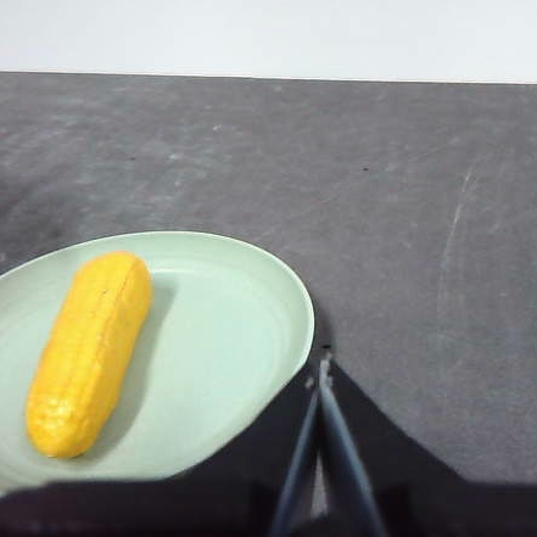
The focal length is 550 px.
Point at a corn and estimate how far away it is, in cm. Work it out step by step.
Location: (93, 350)
Opposite edges: (46, 339), (126, 367)
Apparent span = √((126 − 46)² + (367 − 339)²) = 85 px
Actual span ≈ 3.9 cm
Depth = focal length × actual span ÷ apparent span = 550 × 3.9 ÷ 85 = 25.2 cm
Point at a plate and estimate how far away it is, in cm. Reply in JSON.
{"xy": [227, 331], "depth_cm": 31.6}
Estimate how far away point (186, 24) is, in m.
0.732
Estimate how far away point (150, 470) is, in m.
0.242
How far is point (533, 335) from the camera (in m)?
0.315
